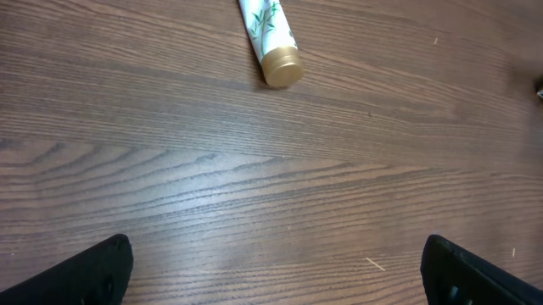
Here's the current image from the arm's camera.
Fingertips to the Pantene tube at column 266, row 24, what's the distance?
The Pantene tube at column 266, row 24 is 30.3 cm away.
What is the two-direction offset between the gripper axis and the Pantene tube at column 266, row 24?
It's 0.7 cm left and 6.6 cm up.
